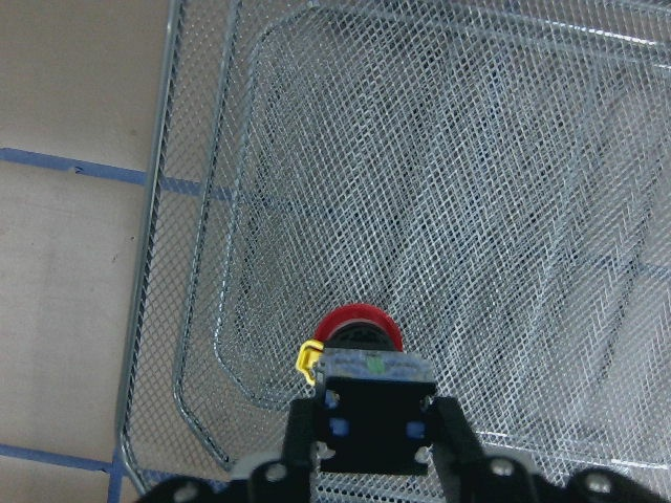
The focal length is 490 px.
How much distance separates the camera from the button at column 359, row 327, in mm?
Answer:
About 194 mm
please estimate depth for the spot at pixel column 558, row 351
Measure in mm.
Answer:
About 377 mm
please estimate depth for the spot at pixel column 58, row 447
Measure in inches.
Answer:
About 15.7 in
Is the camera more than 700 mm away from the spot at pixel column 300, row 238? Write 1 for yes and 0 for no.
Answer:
0
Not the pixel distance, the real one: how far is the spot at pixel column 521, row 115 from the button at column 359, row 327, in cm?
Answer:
About 23.8 cm
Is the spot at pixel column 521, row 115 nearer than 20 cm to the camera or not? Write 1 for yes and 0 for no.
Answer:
0
